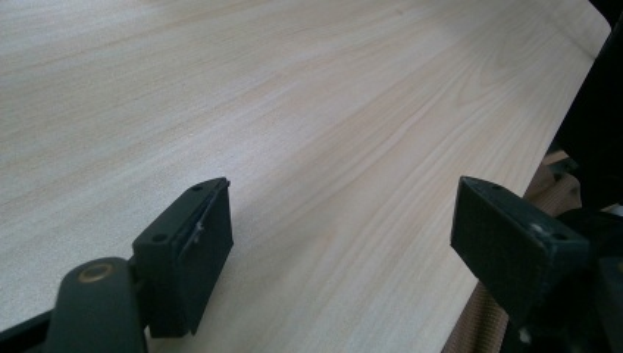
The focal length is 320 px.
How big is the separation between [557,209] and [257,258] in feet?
1.02

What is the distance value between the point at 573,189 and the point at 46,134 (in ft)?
1.42

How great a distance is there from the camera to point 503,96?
247 mm

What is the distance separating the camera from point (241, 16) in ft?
0.56

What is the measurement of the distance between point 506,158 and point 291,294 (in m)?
0.18

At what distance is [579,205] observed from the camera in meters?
0.33

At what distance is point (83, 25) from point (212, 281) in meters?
0.12

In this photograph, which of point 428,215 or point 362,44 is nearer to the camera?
point 428,215

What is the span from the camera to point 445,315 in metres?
0.15

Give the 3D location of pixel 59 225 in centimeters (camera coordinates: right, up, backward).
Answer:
(-8.1, -1.6, -10.2)

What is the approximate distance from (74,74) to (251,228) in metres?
0.09

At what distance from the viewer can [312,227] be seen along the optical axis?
0.14 meters

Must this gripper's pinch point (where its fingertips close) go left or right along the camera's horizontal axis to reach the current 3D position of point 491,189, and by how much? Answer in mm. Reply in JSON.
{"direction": "right", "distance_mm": 40}

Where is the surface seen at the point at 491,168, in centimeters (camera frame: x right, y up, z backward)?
(11.6, 0.5, -20.5)

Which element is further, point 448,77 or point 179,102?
point 448,77

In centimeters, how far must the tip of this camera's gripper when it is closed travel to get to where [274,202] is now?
3.4

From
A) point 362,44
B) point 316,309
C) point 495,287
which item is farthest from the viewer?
point 362,44

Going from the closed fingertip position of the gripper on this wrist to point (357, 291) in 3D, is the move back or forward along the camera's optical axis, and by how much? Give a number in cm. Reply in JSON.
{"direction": "forward", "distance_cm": 2.1}

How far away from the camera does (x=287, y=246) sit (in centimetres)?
13.0

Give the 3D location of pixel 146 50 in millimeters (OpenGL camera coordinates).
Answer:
(-73, 55, -139)

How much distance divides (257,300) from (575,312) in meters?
0.09

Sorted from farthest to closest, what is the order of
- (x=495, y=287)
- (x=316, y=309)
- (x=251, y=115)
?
(x=251, y=115) → (x=316, y=309) → (x=495, y=287)

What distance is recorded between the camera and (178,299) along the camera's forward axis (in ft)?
0.21

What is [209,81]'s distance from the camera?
0.15 metres

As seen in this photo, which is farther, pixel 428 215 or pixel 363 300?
pixel 428 215

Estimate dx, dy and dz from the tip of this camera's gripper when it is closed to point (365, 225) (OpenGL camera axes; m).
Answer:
(0.015, -0.015, -0.036)

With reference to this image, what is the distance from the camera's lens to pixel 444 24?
0.26 metres
